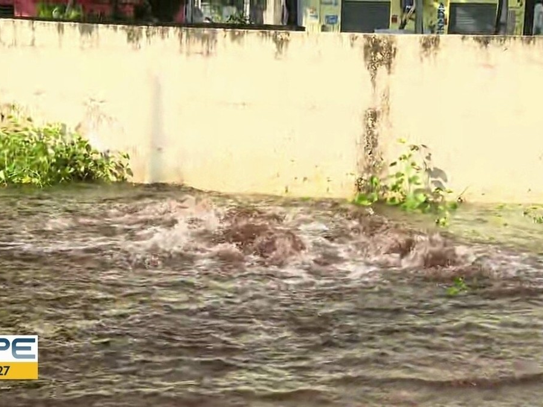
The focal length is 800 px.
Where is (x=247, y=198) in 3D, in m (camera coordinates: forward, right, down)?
(7.53, -0.23, -0.05)

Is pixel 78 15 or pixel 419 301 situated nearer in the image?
pixel 419 301

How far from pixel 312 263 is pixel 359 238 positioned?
712mm

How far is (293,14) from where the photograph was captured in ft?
54.4

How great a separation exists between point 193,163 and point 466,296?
343 centimetres

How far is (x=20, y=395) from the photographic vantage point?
3699mm

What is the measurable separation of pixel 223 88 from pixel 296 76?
0.71m

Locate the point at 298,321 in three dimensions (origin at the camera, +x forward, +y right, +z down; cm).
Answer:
(467, 16, 69)

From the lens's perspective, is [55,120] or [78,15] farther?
[78,15]

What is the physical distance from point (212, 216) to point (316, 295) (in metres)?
1.91

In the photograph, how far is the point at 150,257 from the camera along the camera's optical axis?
5786 millimetres

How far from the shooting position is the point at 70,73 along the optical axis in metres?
7.89

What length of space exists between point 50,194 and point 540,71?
4.59 m

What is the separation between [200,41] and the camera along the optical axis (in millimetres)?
7618

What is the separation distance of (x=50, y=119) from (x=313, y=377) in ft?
16.5

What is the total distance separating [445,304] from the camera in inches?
197

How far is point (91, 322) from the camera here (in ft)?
14.9

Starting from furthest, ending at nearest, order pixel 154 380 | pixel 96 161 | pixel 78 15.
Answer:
pixel 78 15
pixel 96 161
pixel 154 380

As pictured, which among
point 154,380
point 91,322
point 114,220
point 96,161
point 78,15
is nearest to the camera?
point 154,380

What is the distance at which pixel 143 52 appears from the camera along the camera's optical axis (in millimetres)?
7732

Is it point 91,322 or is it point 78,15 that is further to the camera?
point 78,15

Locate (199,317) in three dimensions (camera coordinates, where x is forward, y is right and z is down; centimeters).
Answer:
(467, -42, 67)

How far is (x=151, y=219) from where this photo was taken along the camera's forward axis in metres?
6.71
